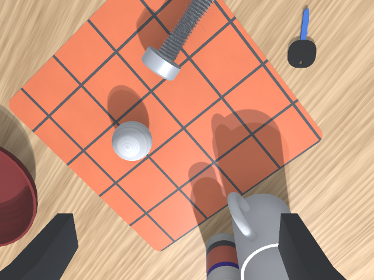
Q1. Tell me how far into the scene pixel <177, 158> sits, measured from the camera.
A1. 35.6 cm

Q2. What's the z-distance of the mug near <261, 237> from the camera?
A2. 29.1 cm

Q3. Which one is more distant from the lens: the bottle near <222, 258> or the bolt near <173, 43>?
A3. the bottle

